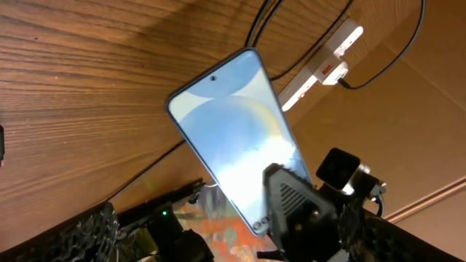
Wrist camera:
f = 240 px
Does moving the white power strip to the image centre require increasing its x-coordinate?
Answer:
no
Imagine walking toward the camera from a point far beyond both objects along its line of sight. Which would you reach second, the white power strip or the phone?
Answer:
the phone
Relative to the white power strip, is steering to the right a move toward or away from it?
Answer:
toward
